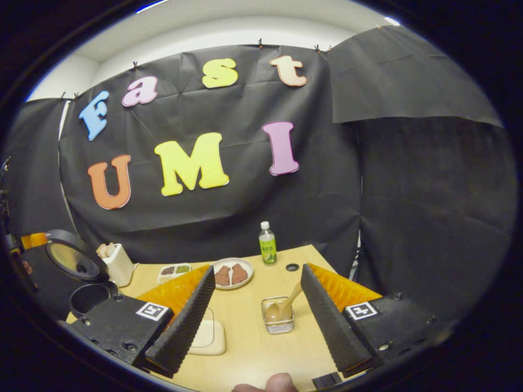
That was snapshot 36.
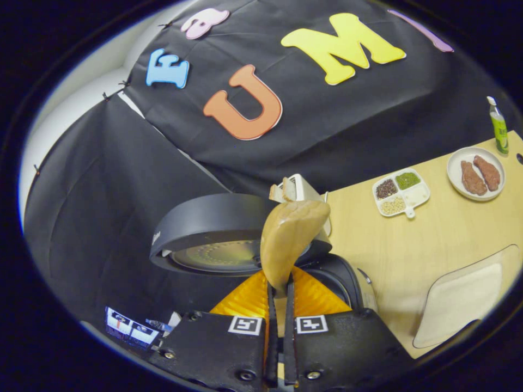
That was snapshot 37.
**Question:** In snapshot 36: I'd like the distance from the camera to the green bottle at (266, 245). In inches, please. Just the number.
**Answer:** 26.8

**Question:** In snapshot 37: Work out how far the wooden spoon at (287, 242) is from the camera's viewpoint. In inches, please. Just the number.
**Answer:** 3.8

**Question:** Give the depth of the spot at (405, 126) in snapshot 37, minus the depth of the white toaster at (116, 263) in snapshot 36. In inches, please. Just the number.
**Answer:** -3.4

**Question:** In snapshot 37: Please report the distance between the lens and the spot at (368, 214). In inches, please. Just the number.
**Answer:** 18.4

